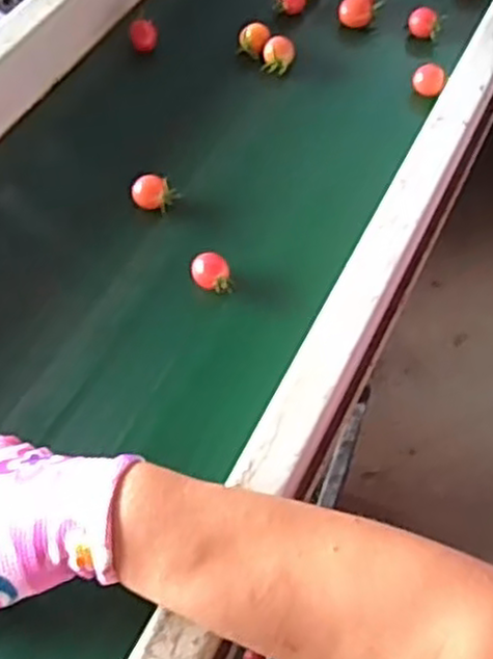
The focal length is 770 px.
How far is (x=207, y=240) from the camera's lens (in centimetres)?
56.8

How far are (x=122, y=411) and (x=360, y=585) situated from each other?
0.682ft

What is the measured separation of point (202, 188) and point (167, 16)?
221mm

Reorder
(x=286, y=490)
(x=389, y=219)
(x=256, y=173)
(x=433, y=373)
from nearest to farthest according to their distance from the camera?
(x=286, y=490)
(x=389, y=219)
(x=256, y=173)
(x=433, y=373)

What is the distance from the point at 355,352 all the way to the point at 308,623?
0.562 feet

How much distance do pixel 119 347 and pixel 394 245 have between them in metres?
0.195

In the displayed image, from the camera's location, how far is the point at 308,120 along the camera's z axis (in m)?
0.640

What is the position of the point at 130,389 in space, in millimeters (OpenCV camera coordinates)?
(-74, 38, 503)

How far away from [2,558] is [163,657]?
88 millimetres

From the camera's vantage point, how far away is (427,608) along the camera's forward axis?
0.332 metres

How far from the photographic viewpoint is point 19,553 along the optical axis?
1.193 ft

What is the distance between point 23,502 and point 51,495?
0.044 ft

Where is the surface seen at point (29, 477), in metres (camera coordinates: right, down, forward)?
(-0.105, 0.072, 0.383)

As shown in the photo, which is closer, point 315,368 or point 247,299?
point 315,368

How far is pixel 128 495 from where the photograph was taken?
14.19 inches

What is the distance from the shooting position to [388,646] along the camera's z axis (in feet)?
1.096

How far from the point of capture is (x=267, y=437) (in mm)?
427

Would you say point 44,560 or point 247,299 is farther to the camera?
point 247,299

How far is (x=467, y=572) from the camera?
0.344 meters

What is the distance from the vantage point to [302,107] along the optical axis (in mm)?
649

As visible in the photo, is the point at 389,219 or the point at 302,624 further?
the point at 389,219

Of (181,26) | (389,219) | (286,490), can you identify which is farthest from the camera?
(181,26)

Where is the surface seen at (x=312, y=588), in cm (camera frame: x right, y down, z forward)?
(3.0, 11.5, 34.0)
